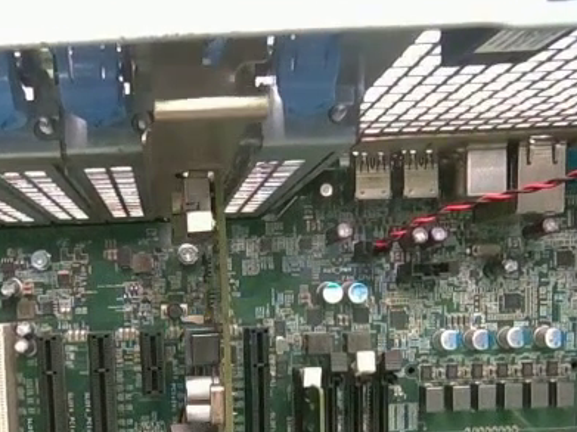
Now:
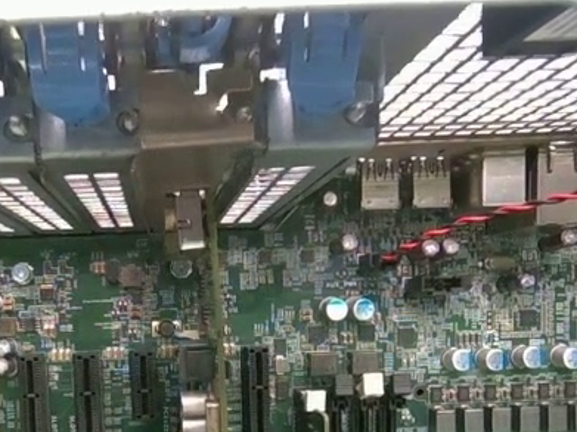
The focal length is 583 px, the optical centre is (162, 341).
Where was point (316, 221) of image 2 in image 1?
[314, 211]
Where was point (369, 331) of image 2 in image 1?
[363, 313]
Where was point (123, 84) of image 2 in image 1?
[136, 89]
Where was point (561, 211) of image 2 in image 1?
[537, 200]
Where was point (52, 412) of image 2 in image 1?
[68, 388]
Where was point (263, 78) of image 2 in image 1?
[258, 83]
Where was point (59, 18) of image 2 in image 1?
[86, 41]
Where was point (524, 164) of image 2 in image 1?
[506, 157]
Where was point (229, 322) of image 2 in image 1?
[232, 305]
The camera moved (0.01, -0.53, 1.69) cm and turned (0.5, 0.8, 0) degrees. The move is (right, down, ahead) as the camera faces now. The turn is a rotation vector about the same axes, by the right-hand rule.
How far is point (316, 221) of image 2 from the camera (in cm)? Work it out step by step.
Match in image 1: (314, 211)
Lens distortion: small
Without the rotation = (314, 211) rotated by (-0.5, -0.8, 0) degrees = (305, 217)
Disparity in x = 305 − 316 = -11 px
Pixels from centre = 305 − 162 = 143 px
Depth = (focal length × move right − pixels from centre × move ahead) ÷ disparity = (583 × 0.01 − 143 × 1.69) ÷ (-11) = (5.83 − 241.67) ÷ (-11) = -235.84 ÷ (-11) = 21.4 cm
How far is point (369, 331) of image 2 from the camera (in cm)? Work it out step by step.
Match in image 1: (363, 313)
Lens distortion: small
Without the rotation = (363, 313) rotated by (-0.5, -0.8, 0) degrees = (354, 318)
Disparity in x = 354 − 369 = -15 px
Pixels from centre = 354 − 162 = 192 px
Depth = (focal length × move right − pixels from centre × move ahead) ÷ disparity = (583 × 0.01 − 192 × 1.69) ÷ (-15) = (5.83 − 324.48) ÷ (-15) = -318.65 ÷ (-15) = 21.2 cm
